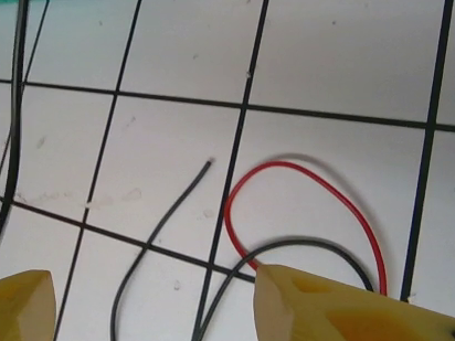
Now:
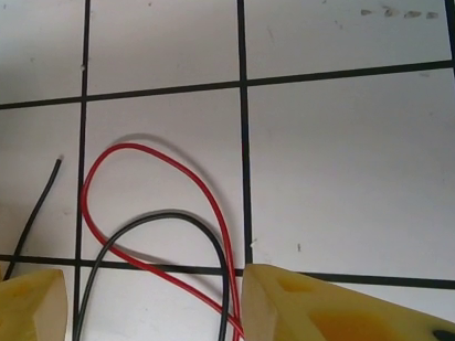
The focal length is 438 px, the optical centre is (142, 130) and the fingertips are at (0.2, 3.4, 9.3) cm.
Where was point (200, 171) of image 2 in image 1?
[363, 206]
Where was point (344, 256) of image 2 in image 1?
out of view
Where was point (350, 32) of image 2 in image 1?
out of view
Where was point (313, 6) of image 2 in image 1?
out of view
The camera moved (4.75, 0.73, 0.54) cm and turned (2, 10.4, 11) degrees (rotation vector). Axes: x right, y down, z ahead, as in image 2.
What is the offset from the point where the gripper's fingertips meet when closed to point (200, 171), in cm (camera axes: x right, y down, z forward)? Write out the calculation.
Match in image 1: (363, 206)
Lens distortion: small
With the camera's turn undone = (363, 206) rotated by (-2, -10.4, -11) degrees = (283, 182)
Parallax in x = 283 - 200 = 83 px
Pixels from centre = 283 - 142 = 141 px
Depth = (focal length · move right - pixels from centre · move ahead) / parallax = (438 · 4.75 - 141 · 0.54) / 83 = (2080.5 - 76.14) / 83 = 2004.36 / 83 = 24.1 cm
Right of the camera = (x - centre x) · depth / focal length = (200 - 142) · 24.1 / 438 = 3.2 cm
Down from the camera = (y - centre y) · depth / focal length = (171 - 130) · 24.1 / 438 = 2.3 cm
Offset = (right, down, depth) - fingertips = (3.2, 2.3, 24.1) - (0.2, 3.4, 9.3) = (3.0, -1.1, 14.8) cm
Between the fingers? no
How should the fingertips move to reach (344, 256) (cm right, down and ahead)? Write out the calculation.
Match in image 1: out of view, so can't triangulate
Depth ≈ 20.6 cm
Right of the camera = (x - centre x) · depth / focal length = (344 - 142) · 20.6 / 438 = 9.5 cm
Down from the camera = (y - centre y) · depth / focal length = (256 - 130) · 20.6 / 438 = 5.9 cm
Offset = (right, down, depth) - fingertips = (9.5, 5.9, 20.6) - (0.2, 3.4, 9.3) = (9.3, 2.5, 11.3) cm
Between the fingers? no
